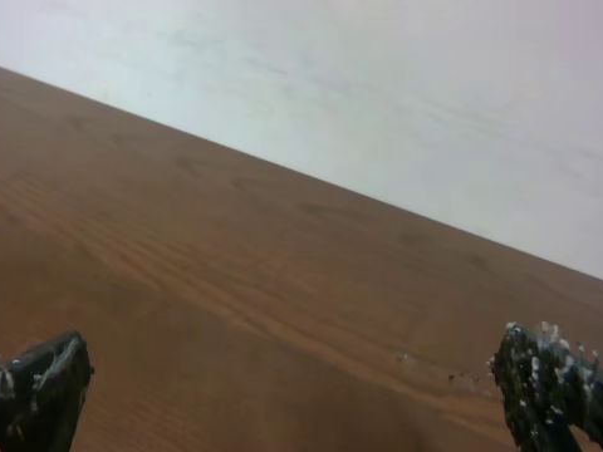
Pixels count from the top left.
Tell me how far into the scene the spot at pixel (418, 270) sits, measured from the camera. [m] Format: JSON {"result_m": 0.473}
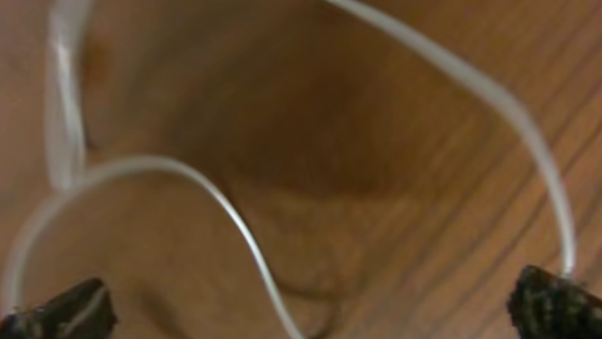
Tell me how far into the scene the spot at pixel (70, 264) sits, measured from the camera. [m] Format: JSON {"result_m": 0.188}
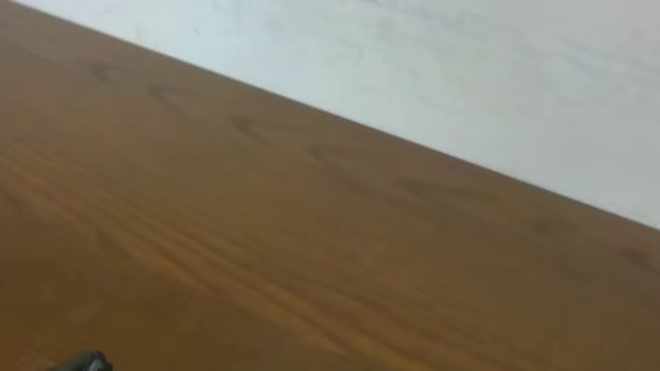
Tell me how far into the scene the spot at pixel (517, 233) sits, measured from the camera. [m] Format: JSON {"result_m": 0.489}
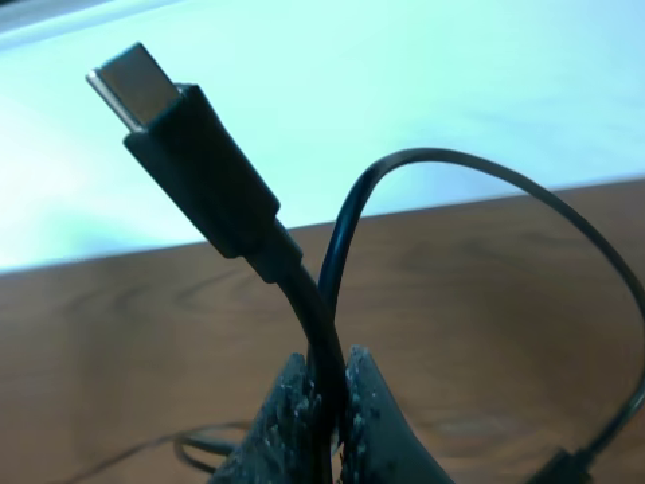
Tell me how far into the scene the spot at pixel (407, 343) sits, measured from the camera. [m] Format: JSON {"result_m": 0.526}
